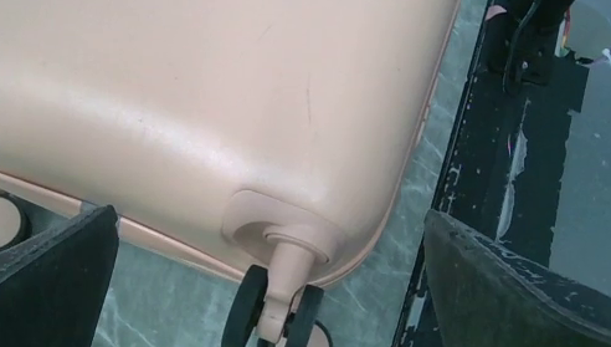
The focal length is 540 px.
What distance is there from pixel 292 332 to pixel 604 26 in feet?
1.894

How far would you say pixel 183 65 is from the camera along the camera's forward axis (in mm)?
329

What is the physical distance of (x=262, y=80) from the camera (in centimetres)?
32.8

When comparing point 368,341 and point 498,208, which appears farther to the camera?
point 498,208

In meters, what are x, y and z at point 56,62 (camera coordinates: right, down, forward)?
(-0.156, -0.069, 0.327)

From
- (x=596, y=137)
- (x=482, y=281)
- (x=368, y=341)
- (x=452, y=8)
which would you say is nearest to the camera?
(x=482, y=281)

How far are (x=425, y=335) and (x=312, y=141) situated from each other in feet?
0.889

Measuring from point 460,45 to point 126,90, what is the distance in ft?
1.443

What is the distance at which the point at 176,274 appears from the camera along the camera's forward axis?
506 mm

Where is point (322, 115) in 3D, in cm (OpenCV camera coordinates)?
(1.0, -3.5, 32.2)

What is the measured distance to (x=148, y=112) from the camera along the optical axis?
1.045ft

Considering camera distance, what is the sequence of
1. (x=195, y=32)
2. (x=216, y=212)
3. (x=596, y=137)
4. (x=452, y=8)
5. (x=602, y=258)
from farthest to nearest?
(x=596, y=137) > (x=602, y=258) > (x=452, y=8) > (x=195, y=32) > (x=216, y=212)

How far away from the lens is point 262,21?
0.344 meters

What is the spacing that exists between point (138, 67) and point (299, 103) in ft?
0.338

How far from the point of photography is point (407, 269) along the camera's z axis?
0.525m

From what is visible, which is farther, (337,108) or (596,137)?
(596,137)

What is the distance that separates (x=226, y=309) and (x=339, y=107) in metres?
0.256

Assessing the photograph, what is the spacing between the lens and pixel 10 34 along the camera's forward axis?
332mm

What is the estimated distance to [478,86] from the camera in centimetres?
61.0

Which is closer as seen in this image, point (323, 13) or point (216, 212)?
point (216, 212)

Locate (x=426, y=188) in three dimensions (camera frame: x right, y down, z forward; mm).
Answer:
(125, 15, 559)

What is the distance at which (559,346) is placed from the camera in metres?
0.076

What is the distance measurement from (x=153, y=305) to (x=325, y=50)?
11.65 inches
